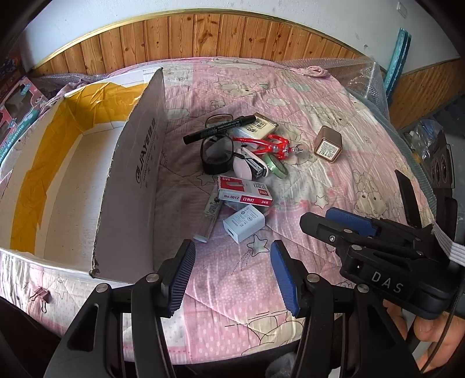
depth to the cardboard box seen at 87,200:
22 cm
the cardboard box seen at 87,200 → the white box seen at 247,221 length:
25 cm
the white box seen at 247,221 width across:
5 cm
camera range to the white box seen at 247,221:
21 cm
